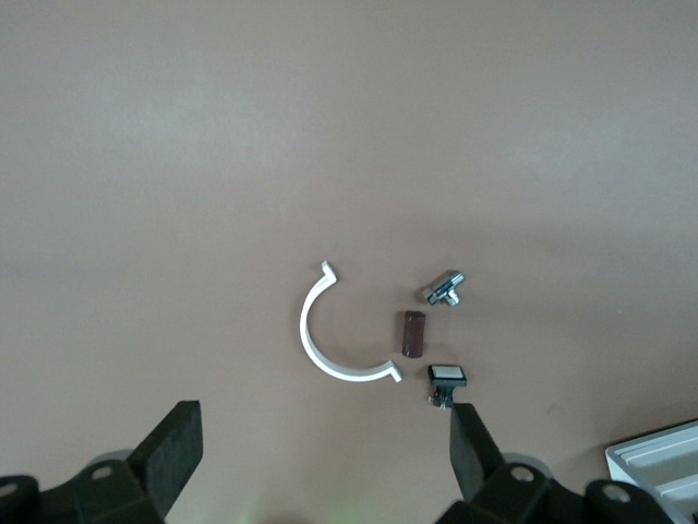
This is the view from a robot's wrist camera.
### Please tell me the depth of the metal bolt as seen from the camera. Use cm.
57.9

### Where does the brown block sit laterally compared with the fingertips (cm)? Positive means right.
9.2

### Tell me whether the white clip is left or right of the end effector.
left

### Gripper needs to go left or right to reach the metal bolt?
right

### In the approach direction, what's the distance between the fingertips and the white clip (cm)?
43.1

